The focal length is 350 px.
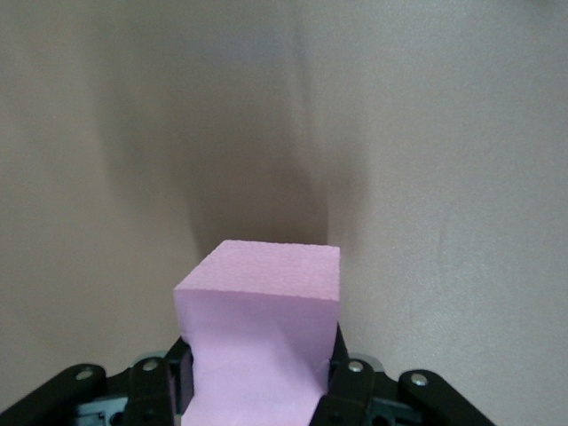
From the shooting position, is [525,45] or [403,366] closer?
[525,45]

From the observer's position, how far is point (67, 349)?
0.239 m

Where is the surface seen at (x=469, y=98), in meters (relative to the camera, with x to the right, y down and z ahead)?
(0.087, -0.056, 0.162)

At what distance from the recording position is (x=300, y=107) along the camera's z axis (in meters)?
0.176

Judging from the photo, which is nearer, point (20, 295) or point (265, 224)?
point (265, 224)

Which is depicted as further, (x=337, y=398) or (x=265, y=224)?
(x=265, y=224)

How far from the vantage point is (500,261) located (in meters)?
0.177

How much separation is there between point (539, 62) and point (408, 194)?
0.081 meters

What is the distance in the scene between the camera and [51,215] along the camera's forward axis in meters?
0.216

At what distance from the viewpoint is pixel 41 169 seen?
21.0 cm

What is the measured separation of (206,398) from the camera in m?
0.129

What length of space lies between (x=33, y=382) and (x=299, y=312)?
0.251 metres

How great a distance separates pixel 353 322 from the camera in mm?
199

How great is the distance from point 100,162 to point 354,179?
14.8cm

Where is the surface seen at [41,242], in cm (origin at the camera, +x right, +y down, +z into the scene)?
(-16.0, 1.7, 22.3)

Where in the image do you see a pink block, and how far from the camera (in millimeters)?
(257, 342), 120 millimeters

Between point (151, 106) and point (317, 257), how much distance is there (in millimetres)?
124

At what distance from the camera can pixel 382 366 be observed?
19.4 cm
